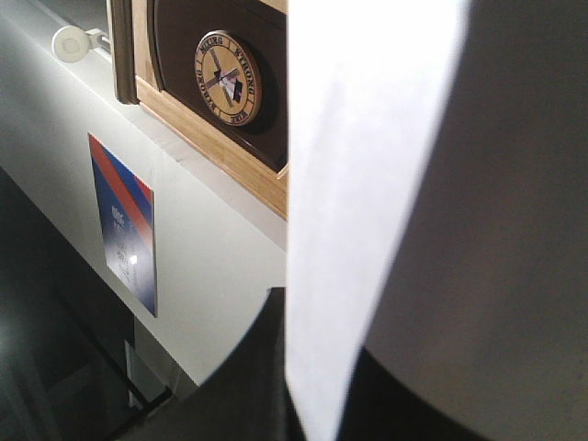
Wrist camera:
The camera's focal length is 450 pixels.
1. distance camera the spot at pixel column 228, row 375
[a] 7 centimetres
[b] 5 centimetres
a
2. distance camera the paper at column 367, row 184
[a] 8 centimetres
[b] 13 centimetres
a
3. distance camera the spot at pixel column 294, row 208
[a] 48 centimetres
[b] 27 centimetres
[c] 9 centimetres
[d] 16 centimetres
c
4. distance camera the spot at pixel column 335, row 112
[a] 14 centimetres
[b] 5 centimetres
[c] 8 centimetres
[d] 25 centimetres
c
5. distance camera the spot at pixel column 190, row 158
[a] 52 centimetres
[b] 102 centimetres
b
6. distance camera the spot at pixel column 118, row 246
[a] 295 centimetres
[b] 39 centimetres
[c] 151 centimetres
[d] 77 centimetres
c
7. From the camera's point of view, which is nearer: the spot at pixel column 311, row 59 or the spot at pixel column 138, row 267?
[a] the spot at pixel column 311, row 59
[b] the spot at pixel column 138, row 267
a
8. So how far is the paper at column 367, row 184 from the spot at pixel column 228, row 375 (cm)? A rough figure will do.
4 centimetres
